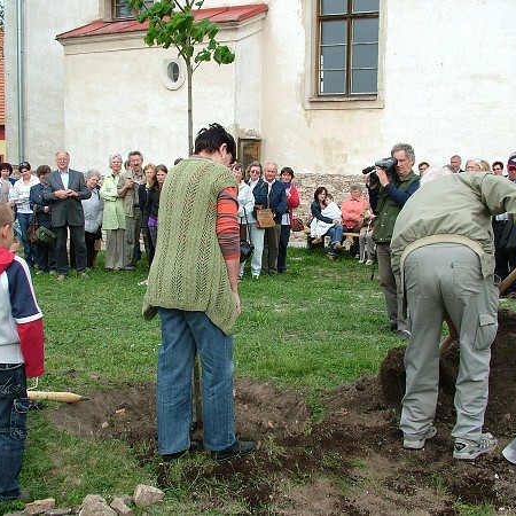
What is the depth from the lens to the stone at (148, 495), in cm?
434.8
